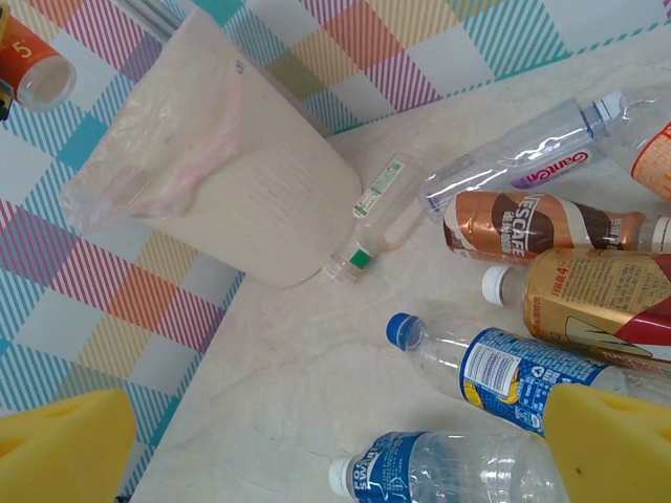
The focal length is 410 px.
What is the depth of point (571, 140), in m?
0.325
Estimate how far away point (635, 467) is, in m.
0.066
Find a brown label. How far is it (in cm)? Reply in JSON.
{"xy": [600, 303], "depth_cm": 22.8}
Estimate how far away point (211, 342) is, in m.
0.767
